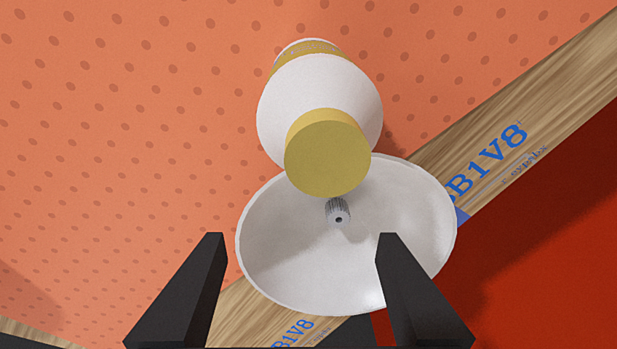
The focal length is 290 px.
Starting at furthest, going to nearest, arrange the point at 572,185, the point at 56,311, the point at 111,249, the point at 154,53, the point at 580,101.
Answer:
the point at 572,185
the point at 56,311
the point at 111,249
the point at 580,101
the point at 154,53

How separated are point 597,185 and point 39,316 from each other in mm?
794

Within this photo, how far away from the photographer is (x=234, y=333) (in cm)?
34.6

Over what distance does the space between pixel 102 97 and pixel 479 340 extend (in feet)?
2.095

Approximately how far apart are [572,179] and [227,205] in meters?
0.591

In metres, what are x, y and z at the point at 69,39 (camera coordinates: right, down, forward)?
(-0.148, -0.084, 0.177)

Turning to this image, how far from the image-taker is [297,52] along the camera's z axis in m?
0.134

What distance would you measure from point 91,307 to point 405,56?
39.1 centimetres

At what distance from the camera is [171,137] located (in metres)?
0.212

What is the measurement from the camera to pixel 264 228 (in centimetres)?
23.7

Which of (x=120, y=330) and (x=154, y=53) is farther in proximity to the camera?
(x=120, y=330)

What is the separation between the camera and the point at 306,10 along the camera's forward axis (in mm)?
174

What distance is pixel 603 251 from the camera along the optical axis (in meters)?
0.421

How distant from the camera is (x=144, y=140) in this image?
21.3 centimetres

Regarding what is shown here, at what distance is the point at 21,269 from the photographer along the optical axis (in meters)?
0.276

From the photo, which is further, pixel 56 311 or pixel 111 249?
pixel 56 311

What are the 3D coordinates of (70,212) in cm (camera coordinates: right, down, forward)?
(-20.3, 3.3, 24.4)
